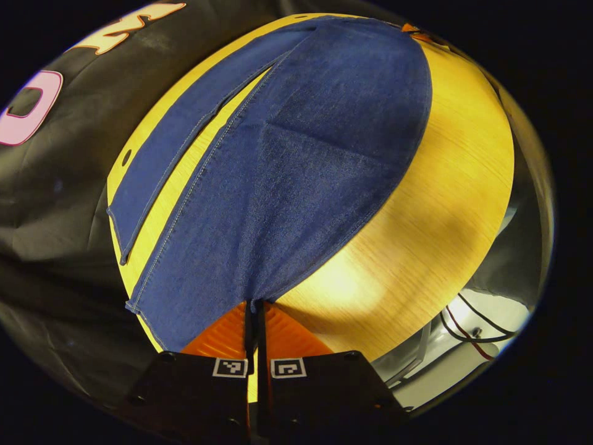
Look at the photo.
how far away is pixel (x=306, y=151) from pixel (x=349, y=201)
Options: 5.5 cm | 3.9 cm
5.5 cm

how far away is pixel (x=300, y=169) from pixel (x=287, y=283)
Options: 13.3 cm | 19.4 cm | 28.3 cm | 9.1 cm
9.1 cm

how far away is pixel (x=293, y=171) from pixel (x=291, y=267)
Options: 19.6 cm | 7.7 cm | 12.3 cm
7.7 cm

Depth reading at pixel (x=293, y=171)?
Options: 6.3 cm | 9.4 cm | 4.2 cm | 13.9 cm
13.9 cm

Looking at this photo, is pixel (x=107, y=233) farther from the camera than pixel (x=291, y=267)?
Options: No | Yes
Yes

